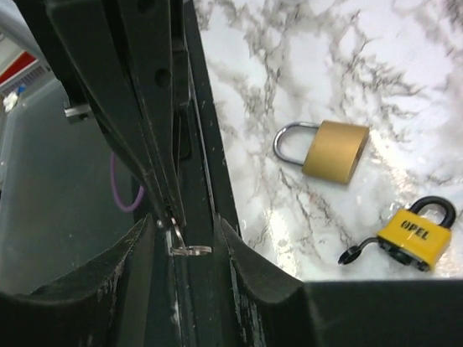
[request] The brass padlock at (x=339, y=142) doesn't move. Which way, right or left, does the yellow padlock at (x=415, y=241) need to travel in the image to reach it?
A. right
B. left
[reply] B
[request] With respect to the picture, does the brass padlock at (x=339, y=142) head down or up to reach the yellow padlock at (x=415, y=241)?
A. down
B. up
[reply] A
[request] Would the fingertips end up beyond the brass padlock at (x=339, y=142) if the gripper moved forward exactly 0.33m?
A. Yes
B. No
[reply] A
